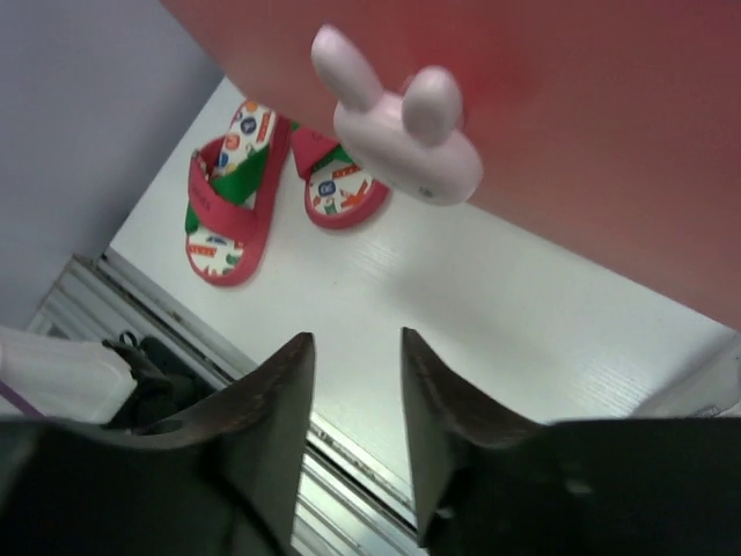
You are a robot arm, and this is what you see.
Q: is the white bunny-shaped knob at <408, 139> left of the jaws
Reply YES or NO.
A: NO
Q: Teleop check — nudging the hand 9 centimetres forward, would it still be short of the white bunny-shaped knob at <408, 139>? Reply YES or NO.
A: NO
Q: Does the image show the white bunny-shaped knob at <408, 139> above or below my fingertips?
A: above
